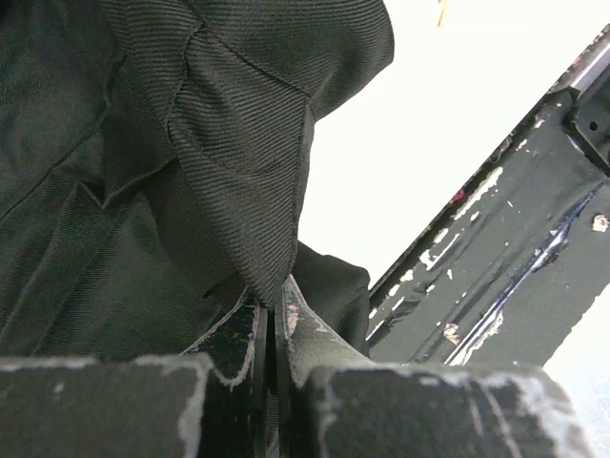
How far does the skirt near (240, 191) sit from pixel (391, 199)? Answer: My estimate is 15.8 cm.
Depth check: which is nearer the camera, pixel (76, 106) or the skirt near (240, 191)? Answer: Should be the skirt near (240, 191).
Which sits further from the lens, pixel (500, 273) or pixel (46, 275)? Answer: It would be pixel (500, 273).
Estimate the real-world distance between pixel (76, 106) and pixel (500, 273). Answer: Straight line: 27.4 cm.
